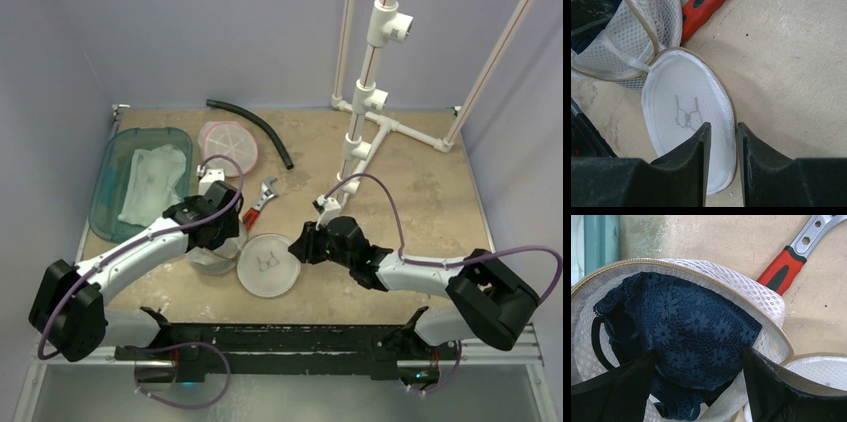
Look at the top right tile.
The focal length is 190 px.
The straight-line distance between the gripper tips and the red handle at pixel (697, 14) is 153 millimeters.
